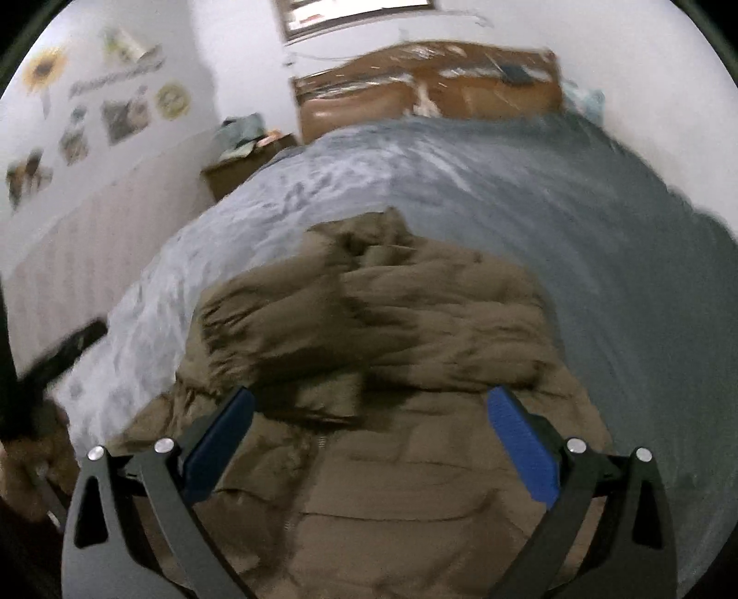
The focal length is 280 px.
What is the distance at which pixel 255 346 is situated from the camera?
0.767 feet

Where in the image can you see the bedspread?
[623,254]

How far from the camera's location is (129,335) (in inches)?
18.16

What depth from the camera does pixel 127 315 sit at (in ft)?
1.74

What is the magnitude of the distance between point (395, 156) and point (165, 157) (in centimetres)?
159.8

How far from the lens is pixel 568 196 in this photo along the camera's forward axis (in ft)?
1.84

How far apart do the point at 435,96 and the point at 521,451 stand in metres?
1.91

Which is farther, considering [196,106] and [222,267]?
[196,106]

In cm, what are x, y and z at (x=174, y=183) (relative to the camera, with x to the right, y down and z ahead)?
(-136.0, -82.0, 150.5)

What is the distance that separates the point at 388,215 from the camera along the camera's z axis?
17.70 inches

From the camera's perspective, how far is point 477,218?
550 millimetres

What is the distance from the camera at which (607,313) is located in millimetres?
294

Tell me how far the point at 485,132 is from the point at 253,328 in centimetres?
140.4

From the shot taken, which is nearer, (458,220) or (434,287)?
(434,287)

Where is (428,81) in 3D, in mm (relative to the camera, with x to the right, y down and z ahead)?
(373, -1390, 1369)

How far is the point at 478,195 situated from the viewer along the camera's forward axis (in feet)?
2.09

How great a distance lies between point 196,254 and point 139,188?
1257mm

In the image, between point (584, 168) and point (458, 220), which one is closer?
point (458, 220)
